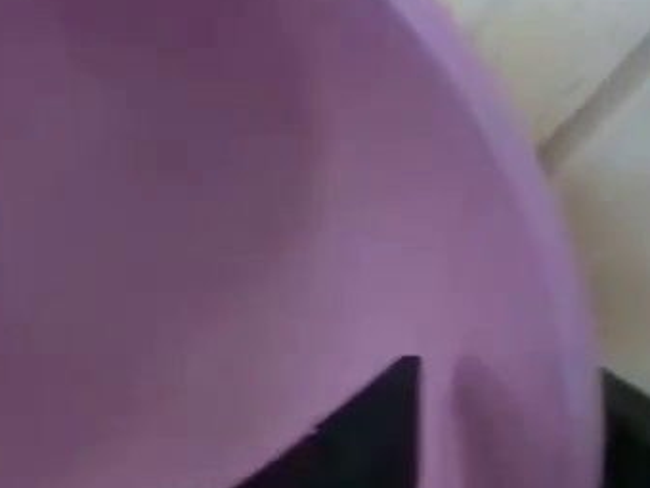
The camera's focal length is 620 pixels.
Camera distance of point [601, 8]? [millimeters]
I'd estimate 119 millimeters.
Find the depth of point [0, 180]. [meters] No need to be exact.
The camera is 0.15 meters from point [0, 180].
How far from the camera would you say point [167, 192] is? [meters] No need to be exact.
The depth is 0.14 meters.
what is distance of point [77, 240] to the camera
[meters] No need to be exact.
0.15 meters or so.
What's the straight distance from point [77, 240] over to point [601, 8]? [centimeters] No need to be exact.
Close to 12 centimeters.
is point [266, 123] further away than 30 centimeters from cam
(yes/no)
No
